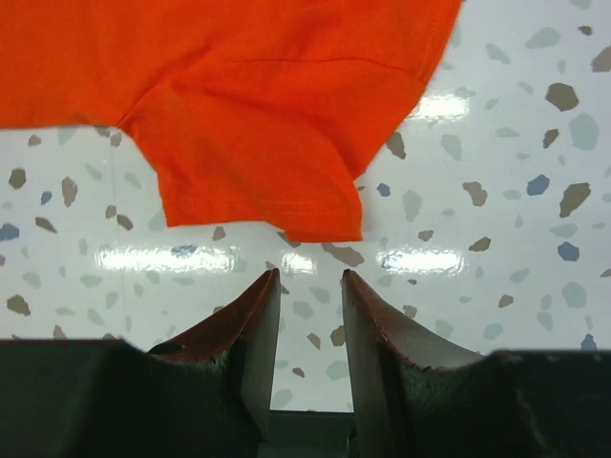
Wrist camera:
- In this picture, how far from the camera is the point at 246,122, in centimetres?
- Its depth is about 24.1cm.
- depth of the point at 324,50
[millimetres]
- I'd say 238mm.
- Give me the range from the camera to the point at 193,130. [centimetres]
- Roughly 24.9cm from the viewpoint.
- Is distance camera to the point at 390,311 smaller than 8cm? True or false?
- false
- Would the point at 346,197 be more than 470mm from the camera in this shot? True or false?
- false
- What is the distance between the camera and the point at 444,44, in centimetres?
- About 23.4cm.
